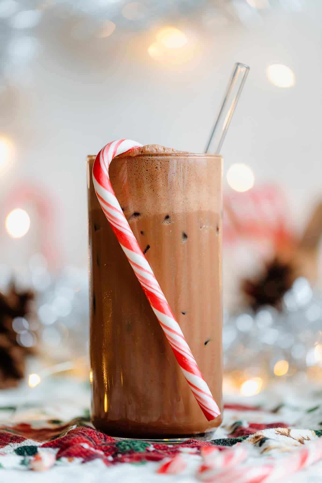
<question>How far into the scene is the red and white striped candy cane at pixel (149, 274), counting from the camera? Report lengths in centimeters.</question>
<answer>Approx. 37.6 cm.</answer>
<question>Tell me how long the chocolate drink at pixel (184, 280) is, end to end. Report lengths in centimeters.</question>
<answer>Approx. 14.0 cm.</answer>
<question>Ignore everything else; how wide is the chocolate drink at pixel (184, 280)? Report lengths in centimeters.</question>
<answer>Approx. 6.2 cm.</answer>
<question>how long is the red and white striped candy cane at pixel (149, 274) actually, not in the image
Report lengths in centimeters.</question>
<answer>Approx. 13.5 cm.</answer>
<question>Please, the length of the rim of glass at pixel (167, 155)? Report lengths in centimeters.</question>
<answer>Approx. 6.4 cm.</answer>
<question>Based on this photo, what's the distance between the red and white striped candy cane at pixel (149, 274) and the bottom of glass at pixel (171, 439)? Report lengths in centimeters.</question>
<answer>Approx. 8.2 cm.</answer>
